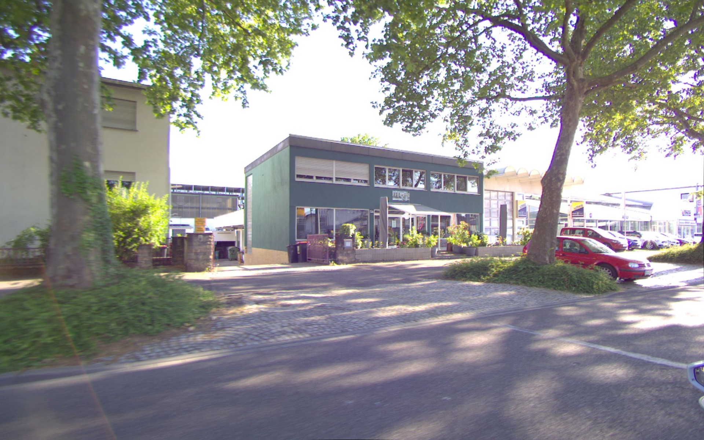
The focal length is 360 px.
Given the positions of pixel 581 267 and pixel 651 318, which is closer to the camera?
pixel 651 318

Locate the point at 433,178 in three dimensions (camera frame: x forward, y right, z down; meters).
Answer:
(32.01, 7.01, -3.73)

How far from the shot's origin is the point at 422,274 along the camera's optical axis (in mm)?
12257

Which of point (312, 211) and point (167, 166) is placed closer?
point (167, 166)

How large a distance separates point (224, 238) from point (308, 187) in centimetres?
3448

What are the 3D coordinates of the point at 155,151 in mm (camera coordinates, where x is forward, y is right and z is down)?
(17169, -9464, -3223)

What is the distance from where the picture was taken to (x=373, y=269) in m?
13.2

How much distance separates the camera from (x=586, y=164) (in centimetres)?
1854

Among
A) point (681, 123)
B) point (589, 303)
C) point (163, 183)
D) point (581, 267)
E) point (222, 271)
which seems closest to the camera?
point (589, 303)

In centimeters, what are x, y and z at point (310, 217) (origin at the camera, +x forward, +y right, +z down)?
(2955, -363, -40)

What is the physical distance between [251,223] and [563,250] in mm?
20881

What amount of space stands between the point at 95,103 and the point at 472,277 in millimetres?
10186

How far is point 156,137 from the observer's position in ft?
56.4

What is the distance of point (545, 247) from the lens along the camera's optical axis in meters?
11.3

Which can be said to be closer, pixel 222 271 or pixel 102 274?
pixel 102 274

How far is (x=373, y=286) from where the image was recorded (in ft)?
31.6

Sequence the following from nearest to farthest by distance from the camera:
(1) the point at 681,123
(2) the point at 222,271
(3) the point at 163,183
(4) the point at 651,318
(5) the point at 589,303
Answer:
1. (4) the point at 651,318
2. (5) the point at 589,303
3. (2) the point at 222,271
4. (3) the point at 163,183
5. (1) the point at 681,123

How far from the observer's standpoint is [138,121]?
55.3 ft

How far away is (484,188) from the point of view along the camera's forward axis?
2846 centimetres

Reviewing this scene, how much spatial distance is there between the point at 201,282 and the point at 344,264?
6.16 metres

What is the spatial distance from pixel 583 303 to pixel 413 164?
17772 millimetres

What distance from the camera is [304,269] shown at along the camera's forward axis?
43.5 ft

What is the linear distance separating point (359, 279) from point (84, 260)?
22.5 ft
